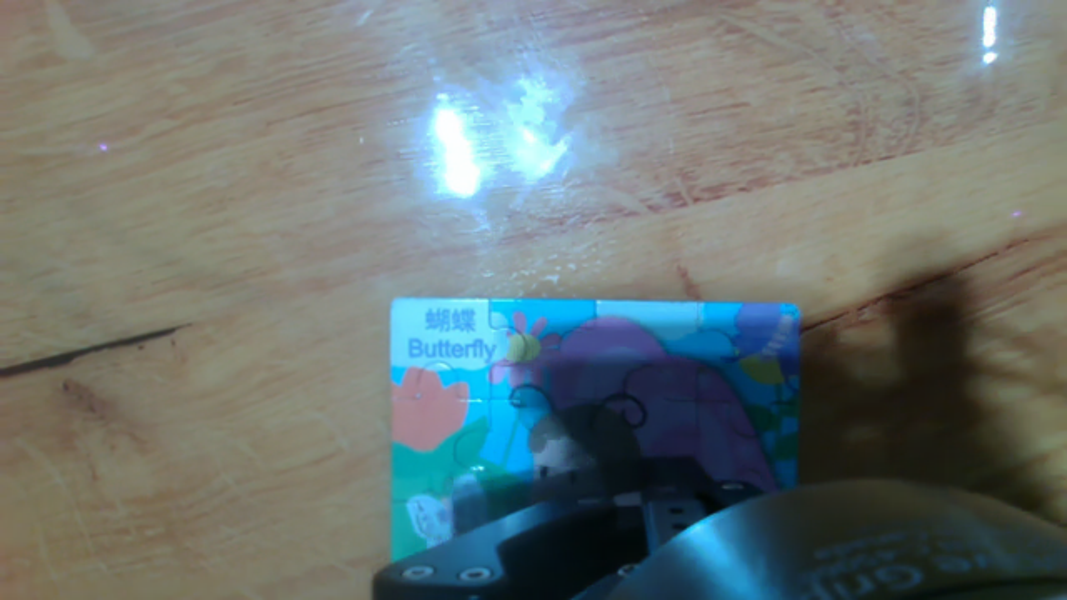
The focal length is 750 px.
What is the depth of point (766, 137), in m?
0.223
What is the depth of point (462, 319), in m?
0.223
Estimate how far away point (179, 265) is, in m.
0.222
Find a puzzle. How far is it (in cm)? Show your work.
Pixel: (551, 389)
Opposite edges: (392, 429), (797, 429)
Size in the image = 797 - 392 = 405 px
Physical size ≈ 12.1 cm
Depth = focal length * physical size / size in the image = 750 * 12.1 / 405 = 22.4 cm
